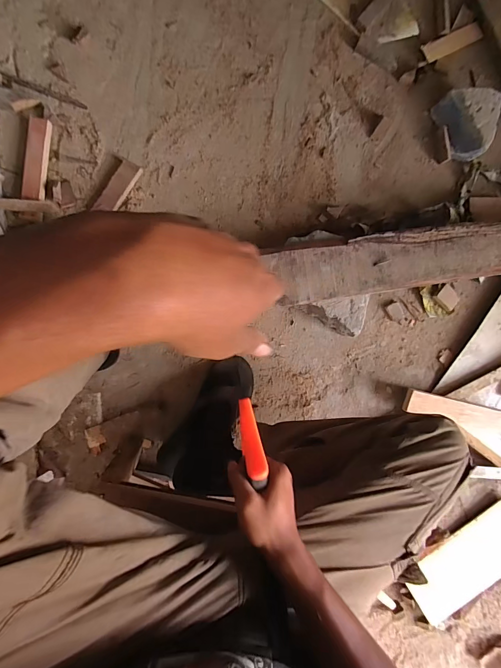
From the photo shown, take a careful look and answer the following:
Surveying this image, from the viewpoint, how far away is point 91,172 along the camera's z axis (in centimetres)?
66.8

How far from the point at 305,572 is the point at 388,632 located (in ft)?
2.506

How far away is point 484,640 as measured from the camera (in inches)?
34.58

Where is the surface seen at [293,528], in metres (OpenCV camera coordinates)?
(0.048, 0.218, 0.366)

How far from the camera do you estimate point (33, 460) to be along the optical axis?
0.643 m

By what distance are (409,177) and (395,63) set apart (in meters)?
0.252

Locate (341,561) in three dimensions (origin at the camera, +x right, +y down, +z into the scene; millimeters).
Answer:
(120, 298, 428)

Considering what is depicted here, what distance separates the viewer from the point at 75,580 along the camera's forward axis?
223 mm

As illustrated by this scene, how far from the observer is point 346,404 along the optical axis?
75.9 centimetres

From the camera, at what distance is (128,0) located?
668 millimetres

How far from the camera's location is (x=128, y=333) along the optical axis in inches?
4.81

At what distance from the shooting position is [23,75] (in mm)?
644

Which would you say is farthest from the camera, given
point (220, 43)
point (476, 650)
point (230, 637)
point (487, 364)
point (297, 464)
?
point (476, 650)

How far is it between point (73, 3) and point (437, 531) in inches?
55.50

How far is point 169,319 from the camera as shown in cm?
13.2

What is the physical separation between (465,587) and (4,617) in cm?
107.1

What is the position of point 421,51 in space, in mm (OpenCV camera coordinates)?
(392, -647, 749)

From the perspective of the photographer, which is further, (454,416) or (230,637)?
(454,416)

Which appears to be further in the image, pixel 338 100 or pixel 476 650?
pixel 476 650

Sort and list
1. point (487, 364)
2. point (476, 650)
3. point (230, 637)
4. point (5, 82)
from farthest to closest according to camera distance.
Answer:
point (476, 650), point (487, 364), point (5, 82), point (230, 637)

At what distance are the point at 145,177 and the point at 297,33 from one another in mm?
467

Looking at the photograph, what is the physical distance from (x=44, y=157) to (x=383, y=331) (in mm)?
805

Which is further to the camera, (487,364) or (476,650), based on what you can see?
(476,650)
